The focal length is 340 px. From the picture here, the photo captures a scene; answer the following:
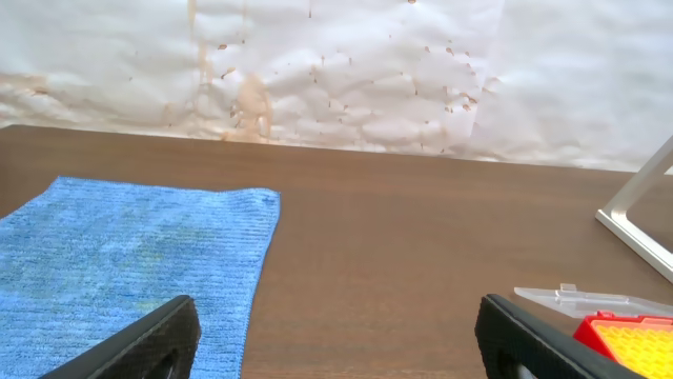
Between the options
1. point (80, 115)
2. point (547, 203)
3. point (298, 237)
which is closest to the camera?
point (298, 237)

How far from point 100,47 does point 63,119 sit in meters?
0.153

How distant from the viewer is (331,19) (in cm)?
52.8

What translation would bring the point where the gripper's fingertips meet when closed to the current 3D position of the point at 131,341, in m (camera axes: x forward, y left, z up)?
(-0.024, 0.043, 0.003)

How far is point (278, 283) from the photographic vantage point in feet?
1.076

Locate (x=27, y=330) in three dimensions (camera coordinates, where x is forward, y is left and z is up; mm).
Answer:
(263, 234, -108)

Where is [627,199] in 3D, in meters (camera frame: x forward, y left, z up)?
(0.454, -0.401, -0.012)

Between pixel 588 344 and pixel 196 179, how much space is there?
46.3 cm

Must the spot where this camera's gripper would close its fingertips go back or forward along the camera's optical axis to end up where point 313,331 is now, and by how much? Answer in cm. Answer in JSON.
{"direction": "forward", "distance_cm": 19.0}

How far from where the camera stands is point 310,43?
543mm

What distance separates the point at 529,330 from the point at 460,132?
58.6 cm

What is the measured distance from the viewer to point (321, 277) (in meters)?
0.341

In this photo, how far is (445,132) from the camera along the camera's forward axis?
60.8 centimetres

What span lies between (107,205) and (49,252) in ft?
0.277

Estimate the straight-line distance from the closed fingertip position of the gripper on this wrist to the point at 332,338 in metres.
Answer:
0.205

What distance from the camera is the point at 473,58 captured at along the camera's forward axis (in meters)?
0.553

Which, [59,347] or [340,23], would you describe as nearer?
[59,347]

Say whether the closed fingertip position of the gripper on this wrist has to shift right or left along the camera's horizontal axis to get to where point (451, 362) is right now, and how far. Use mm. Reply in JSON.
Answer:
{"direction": "right", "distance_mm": 98}

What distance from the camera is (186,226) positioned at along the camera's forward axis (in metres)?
0.385

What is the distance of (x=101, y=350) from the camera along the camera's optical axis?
0.226 feet

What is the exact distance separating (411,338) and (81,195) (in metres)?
0.420

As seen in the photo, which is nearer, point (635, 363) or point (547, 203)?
point (635, 363)

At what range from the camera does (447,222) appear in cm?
44.5

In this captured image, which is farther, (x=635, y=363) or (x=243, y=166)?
(x=243, y=166)

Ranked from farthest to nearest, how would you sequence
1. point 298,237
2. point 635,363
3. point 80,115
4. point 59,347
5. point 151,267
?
point 80,115 → point 298,237 → point 151,267 → point 59,347 → point 635,363

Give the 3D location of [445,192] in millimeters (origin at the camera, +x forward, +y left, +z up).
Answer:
(512, -174, -2)

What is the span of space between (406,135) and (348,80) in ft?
0.466
